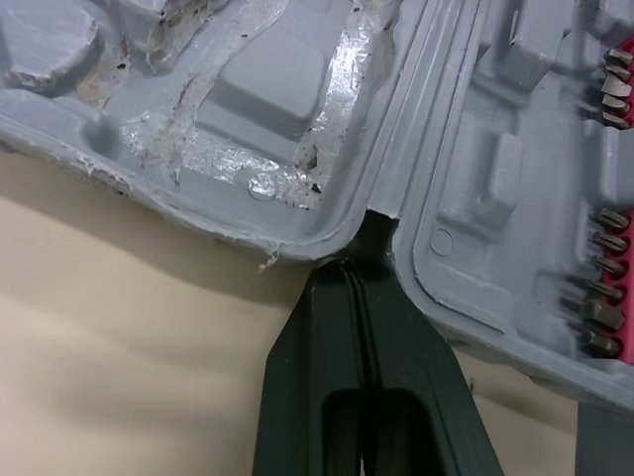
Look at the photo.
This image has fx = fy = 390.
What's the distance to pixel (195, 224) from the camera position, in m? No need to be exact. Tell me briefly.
The depth of pixel (195, 224) is 0.08 metres.
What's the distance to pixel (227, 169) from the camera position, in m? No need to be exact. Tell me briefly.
The depth of pixel (227, 169) is 0.09 metres.
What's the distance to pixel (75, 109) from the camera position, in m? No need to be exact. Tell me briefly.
The depth of pixel (75, 109) is 0.08 metres.
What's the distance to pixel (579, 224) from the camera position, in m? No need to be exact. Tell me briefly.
The depth of pixel (579, 224) is 0.11 metres.
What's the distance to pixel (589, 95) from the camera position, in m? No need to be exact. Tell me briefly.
The depth of pixel (589, 95) is 0.13 metres.
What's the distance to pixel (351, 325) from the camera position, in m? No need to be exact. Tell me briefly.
The depth of pixel (351, 325) is 0.07 metres.
